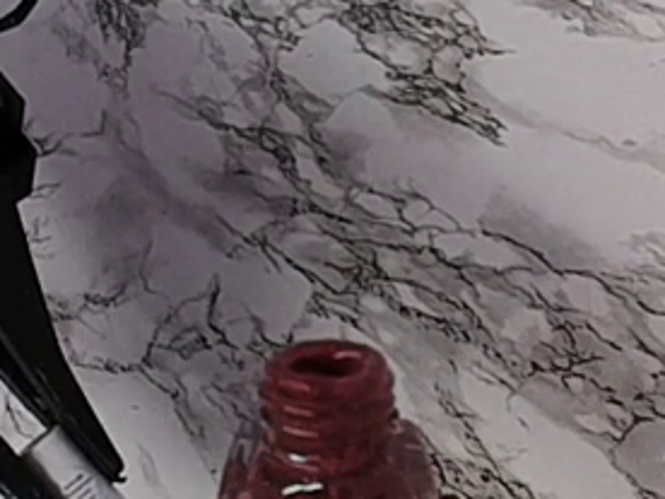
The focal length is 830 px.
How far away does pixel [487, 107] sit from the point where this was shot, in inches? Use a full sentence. In this image, the depth of pixel [487, 107] is roughly 14.4 inches.
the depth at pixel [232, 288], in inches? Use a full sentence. From where the picture was taken, pixel [232, 288] is about 13.1 inches away.
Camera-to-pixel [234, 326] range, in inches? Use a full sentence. In this image, the depth of pixel [234, 326] is roughly 12.7 inches.
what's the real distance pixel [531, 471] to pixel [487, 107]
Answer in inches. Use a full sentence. The vector from pixel [531, 471] to pixel [487, 107] has a length of 6.6 inches.
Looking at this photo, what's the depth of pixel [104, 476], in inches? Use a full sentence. The camera depth at pixel [104, 476] is 7.9 inches.
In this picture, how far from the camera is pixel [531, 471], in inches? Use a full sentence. The distance between the lens and pixel [531, 471] is 10.6 inches.
